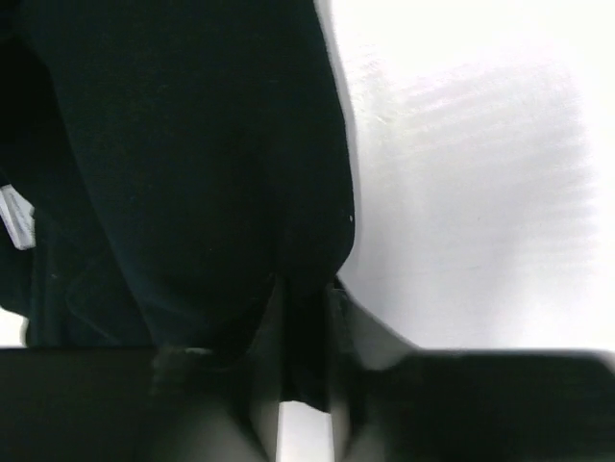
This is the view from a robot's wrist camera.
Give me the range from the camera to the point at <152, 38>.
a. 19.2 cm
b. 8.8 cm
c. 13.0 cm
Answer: c
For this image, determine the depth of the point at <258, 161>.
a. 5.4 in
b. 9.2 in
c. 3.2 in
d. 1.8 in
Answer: a
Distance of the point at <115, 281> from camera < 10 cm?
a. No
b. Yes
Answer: a
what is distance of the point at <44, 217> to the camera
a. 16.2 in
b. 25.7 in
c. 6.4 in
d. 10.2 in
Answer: c
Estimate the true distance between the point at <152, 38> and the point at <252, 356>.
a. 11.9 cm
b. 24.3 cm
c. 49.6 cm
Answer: a
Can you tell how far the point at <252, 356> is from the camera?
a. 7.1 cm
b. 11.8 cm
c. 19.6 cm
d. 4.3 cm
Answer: a
